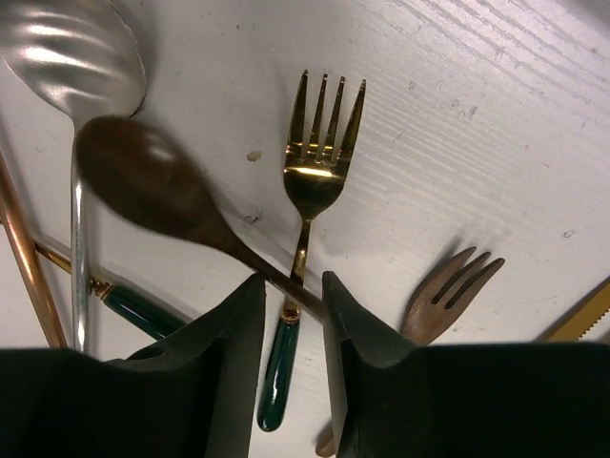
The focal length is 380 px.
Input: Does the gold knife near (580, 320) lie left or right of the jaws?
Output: right
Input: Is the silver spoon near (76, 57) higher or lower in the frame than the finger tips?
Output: Higher.
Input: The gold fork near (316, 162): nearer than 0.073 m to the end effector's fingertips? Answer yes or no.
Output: Yes.
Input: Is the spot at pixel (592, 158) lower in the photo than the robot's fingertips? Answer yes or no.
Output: No.
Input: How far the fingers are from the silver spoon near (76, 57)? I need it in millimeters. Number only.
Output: 109
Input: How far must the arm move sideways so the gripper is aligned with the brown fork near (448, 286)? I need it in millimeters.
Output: right by 66
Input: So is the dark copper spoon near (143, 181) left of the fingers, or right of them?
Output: left
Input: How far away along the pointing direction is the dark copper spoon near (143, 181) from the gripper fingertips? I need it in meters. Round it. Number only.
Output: 0.02
